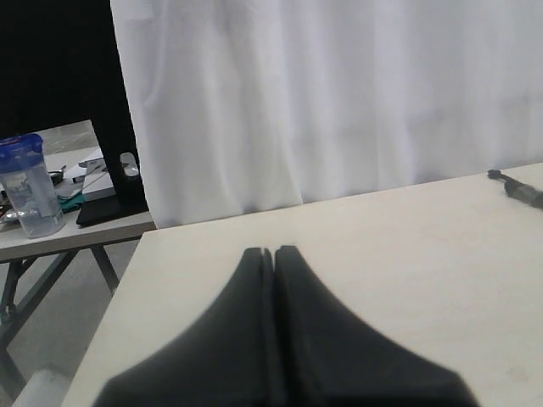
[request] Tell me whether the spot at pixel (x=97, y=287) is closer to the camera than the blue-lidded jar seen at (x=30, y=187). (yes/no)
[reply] no
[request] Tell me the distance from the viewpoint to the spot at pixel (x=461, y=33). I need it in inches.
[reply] approx. 24.2 in
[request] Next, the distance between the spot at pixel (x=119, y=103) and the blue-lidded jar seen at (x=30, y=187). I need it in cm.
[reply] approx. 23.0 cm
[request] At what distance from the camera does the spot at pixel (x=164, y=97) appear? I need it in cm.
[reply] approx. 62.0 cm
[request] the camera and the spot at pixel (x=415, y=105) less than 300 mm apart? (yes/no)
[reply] no
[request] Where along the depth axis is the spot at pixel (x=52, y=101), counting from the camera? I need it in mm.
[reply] approx. 803 mm
